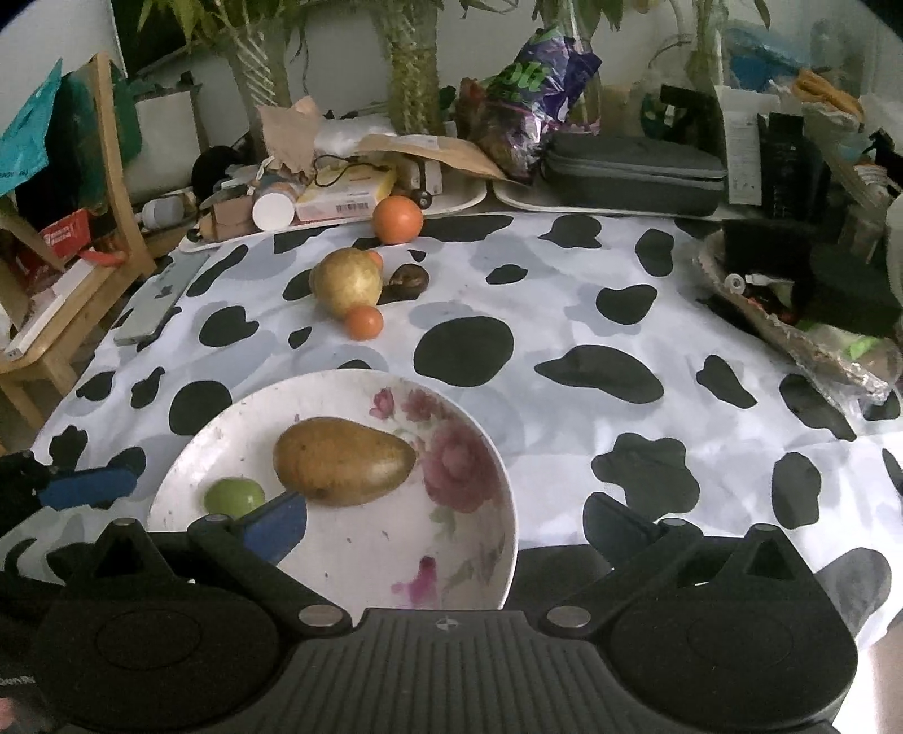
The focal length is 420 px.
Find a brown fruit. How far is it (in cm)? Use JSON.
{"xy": [340, 462], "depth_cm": 20.1}
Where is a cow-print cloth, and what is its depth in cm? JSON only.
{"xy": [578, 335], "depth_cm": 29.6}
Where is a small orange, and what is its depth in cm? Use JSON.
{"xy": [396, 215], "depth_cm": 38.7}
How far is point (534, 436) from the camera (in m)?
0.239
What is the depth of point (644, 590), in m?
0.062
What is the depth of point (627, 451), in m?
0.225
